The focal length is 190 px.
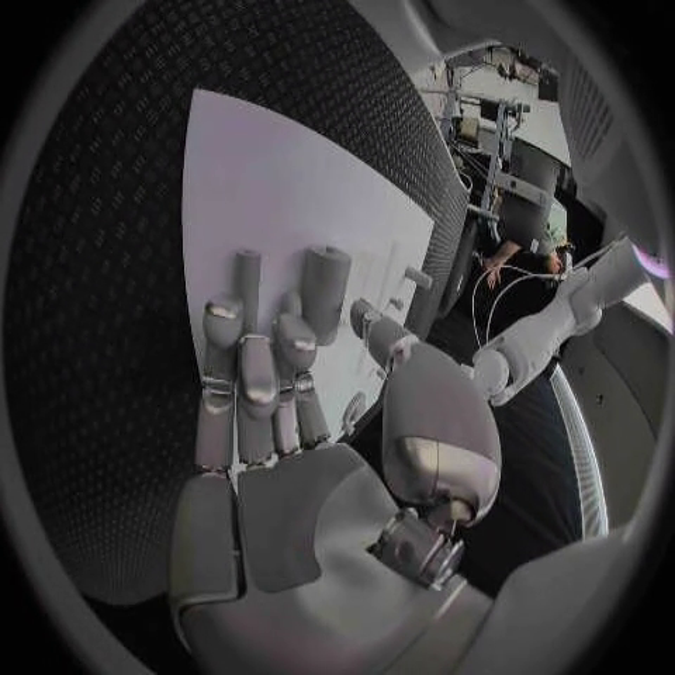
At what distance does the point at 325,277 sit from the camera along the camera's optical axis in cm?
12.3

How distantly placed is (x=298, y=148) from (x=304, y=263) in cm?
6.8

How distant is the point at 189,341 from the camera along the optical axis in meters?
0.10

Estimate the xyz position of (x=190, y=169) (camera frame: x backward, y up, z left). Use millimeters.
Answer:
(-62, 66, 70)

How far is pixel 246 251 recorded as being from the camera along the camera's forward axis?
0.10 meters

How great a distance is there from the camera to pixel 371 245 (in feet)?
0.63

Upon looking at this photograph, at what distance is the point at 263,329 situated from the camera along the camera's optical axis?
136mm

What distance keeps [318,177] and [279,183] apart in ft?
0.10

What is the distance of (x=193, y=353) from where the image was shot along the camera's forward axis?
0.343ft

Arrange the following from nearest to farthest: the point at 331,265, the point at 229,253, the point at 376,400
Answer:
the point at 229,253 → the point at 331,265 → the point at 376,400

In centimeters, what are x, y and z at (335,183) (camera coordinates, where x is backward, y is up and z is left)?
(-12.8, 9.5, -0.2)

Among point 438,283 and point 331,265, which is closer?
point 331,265

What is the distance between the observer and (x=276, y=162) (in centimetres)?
9.2

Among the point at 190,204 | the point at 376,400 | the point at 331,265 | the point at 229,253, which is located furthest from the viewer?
the point at 376,400

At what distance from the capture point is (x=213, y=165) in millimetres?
69

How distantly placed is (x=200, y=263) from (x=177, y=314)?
2.9cm

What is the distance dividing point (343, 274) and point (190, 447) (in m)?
0.17

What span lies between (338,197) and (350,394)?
255mm

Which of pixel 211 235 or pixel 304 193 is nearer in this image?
pixel 211 235

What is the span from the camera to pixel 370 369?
1.133ft

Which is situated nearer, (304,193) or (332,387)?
(304,193)

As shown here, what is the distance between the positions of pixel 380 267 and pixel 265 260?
152 mm

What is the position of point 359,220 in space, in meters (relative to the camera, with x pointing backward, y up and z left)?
(-0.163, 0.088, -0.025)
